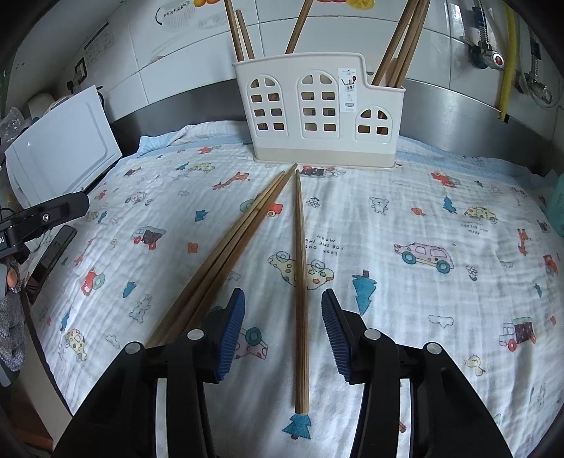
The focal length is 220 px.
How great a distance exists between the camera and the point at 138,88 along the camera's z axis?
0.36 metres

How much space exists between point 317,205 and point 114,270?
0.22 metres

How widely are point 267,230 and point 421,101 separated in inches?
12.70

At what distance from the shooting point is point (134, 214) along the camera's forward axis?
243mm

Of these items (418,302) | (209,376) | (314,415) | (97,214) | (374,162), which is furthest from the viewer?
(97,214)

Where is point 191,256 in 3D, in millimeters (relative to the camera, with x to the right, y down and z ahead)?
(-80, 15, 181)

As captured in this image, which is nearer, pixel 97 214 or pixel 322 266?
pixel 322 266

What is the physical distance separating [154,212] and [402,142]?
37.3 centimetres

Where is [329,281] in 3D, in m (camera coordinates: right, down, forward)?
(0.033, 0.029, 0.147)

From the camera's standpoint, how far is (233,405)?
0.10 m

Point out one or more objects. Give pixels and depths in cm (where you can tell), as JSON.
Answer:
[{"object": "cream utensil holder", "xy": [319, 109], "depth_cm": 20.3}, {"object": "single chopstick", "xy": [300, 282], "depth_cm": 14.8}, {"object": "yellow hose", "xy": [508, 60]}]

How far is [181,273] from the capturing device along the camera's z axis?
169 millimetres

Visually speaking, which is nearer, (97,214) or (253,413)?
(253,413)

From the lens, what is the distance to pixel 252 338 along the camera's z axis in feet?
0.42

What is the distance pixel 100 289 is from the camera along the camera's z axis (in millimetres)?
164

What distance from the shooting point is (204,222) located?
8.29 inches

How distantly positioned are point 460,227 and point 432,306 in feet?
0.34

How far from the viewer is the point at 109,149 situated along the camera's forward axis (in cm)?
40.3
